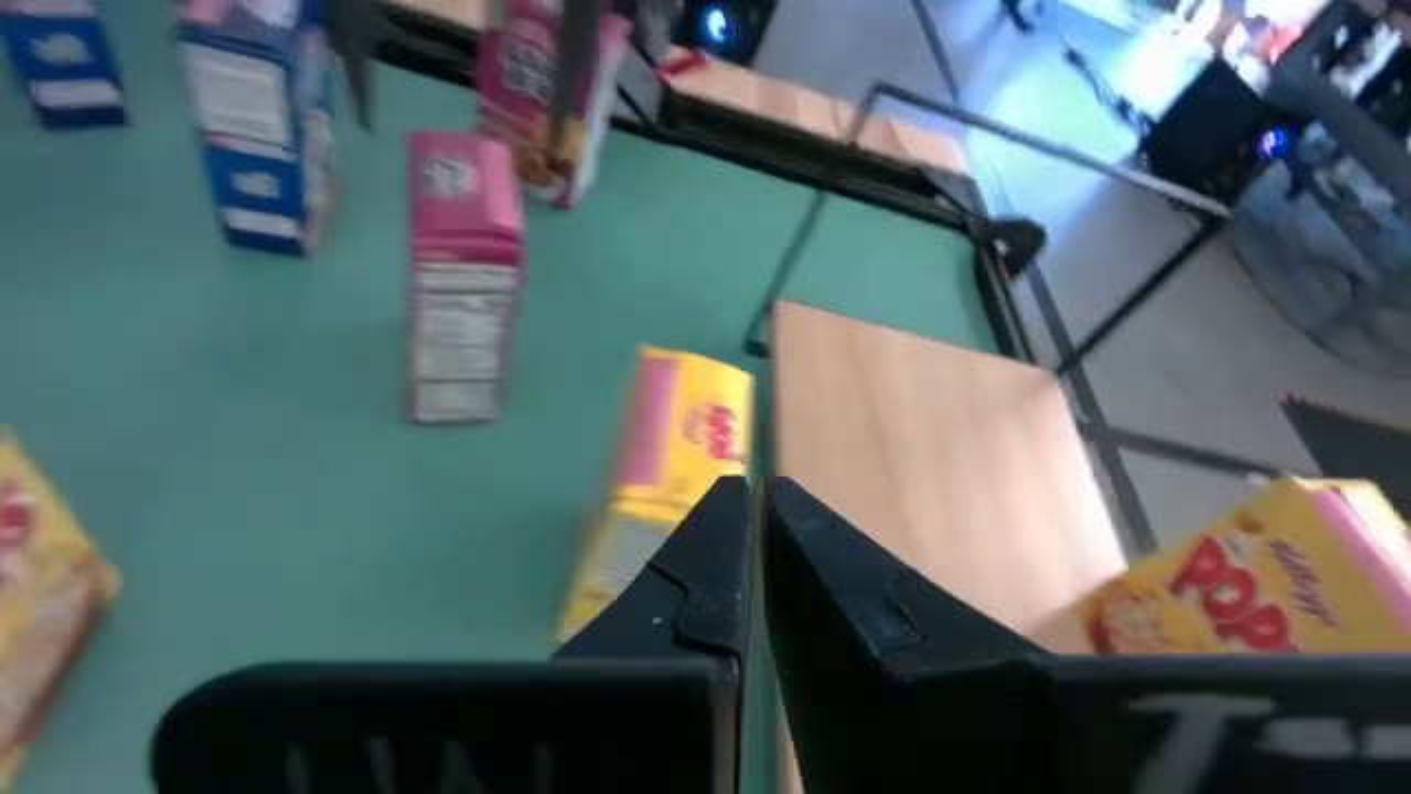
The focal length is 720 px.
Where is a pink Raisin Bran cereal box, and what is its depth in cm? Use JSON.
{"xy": [468, 212], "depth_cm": 27.5}
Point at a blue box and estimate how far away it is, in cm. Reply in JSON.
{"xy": [256, 58], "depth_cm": 30.8}
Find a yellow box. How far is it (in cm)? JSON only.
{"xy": [684, 448], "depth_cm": 23.4}
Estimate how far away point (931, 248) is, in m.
0.597
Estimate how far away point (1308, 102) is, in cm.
281.6
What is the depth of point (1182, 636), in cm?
29.2
